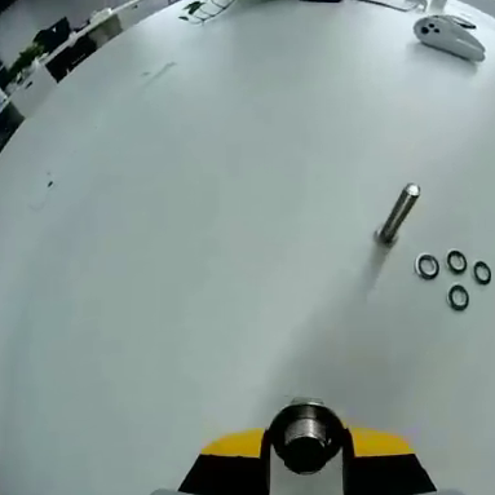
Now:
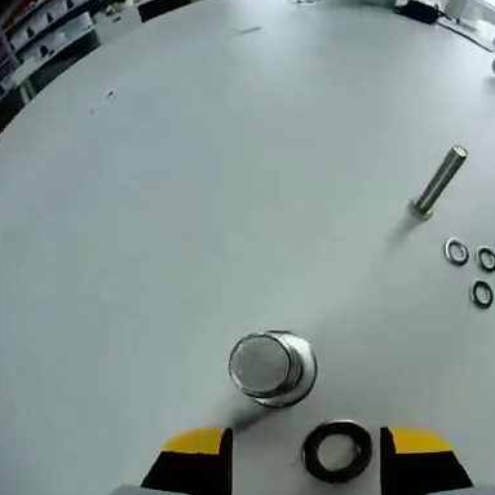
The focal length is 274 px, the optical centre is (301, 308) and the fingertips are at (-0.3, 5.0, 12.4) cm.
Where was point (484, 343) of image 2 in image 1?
[467, 341]
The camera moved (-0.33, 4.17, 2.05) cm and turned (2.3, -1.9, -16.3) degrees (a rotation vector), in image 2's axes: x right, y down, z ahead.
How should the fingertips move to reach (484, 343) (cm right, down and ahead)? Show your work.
In image 1: (467, 341)
Lens distortion: too large to triangulate
Estimated depth: about 14.5 cm
Right of the camera: about 11.6 cm
Down from the camera: about 2.2 cm
From the fingertips = (right, down, depth) - fingertips = (11.6, 2.2, 14.5) - (-0.3, 5.0, 12.4) = (11.9, -2.8, 2.1) cm
Between the fingers? no
